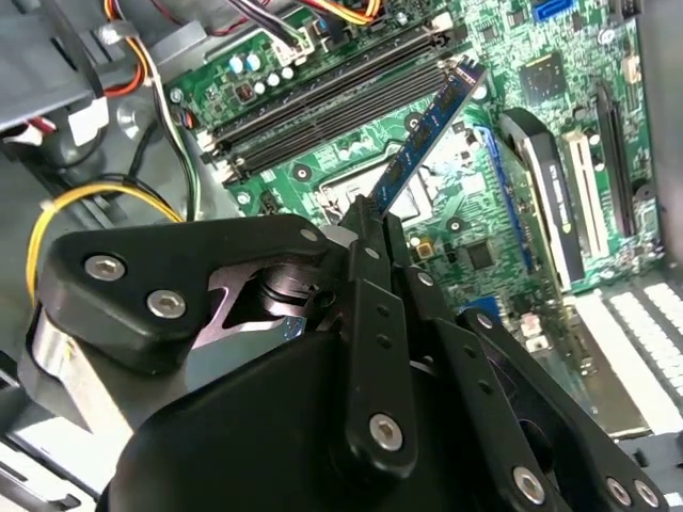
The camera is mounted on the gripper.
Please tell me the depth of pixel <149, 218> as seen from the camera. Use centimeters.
30.3 cm
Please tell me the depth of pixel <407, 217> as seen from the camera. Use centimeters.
27.3 cm
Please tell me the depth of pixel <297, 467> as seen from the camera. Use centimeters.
6.1 cm
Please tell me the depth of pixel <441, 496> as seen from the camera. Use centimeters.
6.6 cm
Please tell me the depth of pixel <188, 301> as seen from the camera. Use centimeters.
7.7 cm
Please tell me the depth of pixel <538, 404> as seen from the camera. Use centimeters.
10.1 cm
